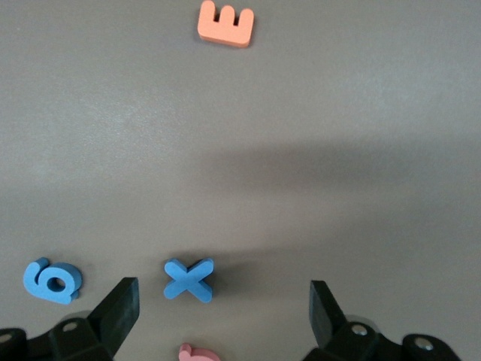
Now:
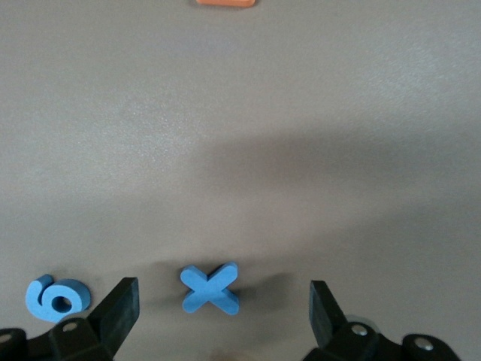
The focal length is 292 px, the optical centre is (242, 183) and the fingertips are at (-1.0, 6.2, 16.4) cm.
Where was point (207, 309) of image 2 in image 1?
[185, 296]
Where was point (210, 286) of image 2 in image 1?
[189, 277]
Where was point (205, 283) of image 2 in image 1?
[185, 275]
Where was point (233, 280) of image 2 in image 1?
[209, 273]
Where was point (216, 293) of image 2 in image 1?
[193, 283]
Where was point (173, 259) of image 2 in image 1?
[160, 250]
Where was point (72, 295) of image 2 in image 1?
[66, 277]
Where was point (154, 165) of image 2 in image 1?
[150, 170]
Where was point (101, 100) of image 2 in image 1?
[108, 110]
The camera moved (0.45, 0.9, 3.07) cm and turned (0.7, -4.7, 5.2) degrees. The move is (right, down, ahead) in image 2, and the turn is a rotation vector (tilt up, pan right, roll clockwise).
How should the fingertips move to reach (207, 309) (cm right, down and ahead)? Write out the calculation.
Same point in image 1: (185, 296)
Lens distortion: small, but the point shifts too little to triangulate reliably
Depth ≈ 17.1 cm
Right of the camera = (x − centre x) × depth / focal length = (207 − 242) × 17.1 / 292 = -2.0 cm
Down from the camera = (y − centre y) × depth / focal length = (309 − 183) × 17.1 / 292 = 7.4 cm
From the fingertips = (right, down, depth) − fingertips = (-2.0, 7.4, 17.1) − (-1.0, 6.2, 16.4) = (-1.0, 1.2, 0.7) cm
Between the fingers? maybe
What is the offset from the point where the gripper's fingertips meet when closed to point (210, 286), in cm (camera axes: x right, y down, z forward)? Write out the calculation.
Same point in image 1: (189, 277)
Lens distortion: small
With the camera's turn undone = (189, 277) rotated by (-0.7, 4.7, -5.2) degrees = (222, 283)
Shift in x = 222 − 210 = 12 px
Pixels from centre = 222 − 242 = -20 px
Depth = (focal length × move right − pixels from centre × move ahead) / shift = (292 × 0.45 − (-20) × 3.07) / 12 = (131.4 − (-61.4)) / 12 = 192.8 / 12 = 16.1 cm
Right of the camera = (x − centre x) × depth / focal length = (210 − 242) × 16.1 / 292 = -1.8 cm
Down from the camera = (y − centre y) × depth / focal length = (286 − 183) × 16.1 / 292 = 5.7 cm
From the fingertips = (right, down, depth) − fingertips = (-1.8, 5.7, 16.1) − (-1.0, 6.2, 16.4) = (-0.8, -0.5, -0.3) cm
Between the fingers? yes
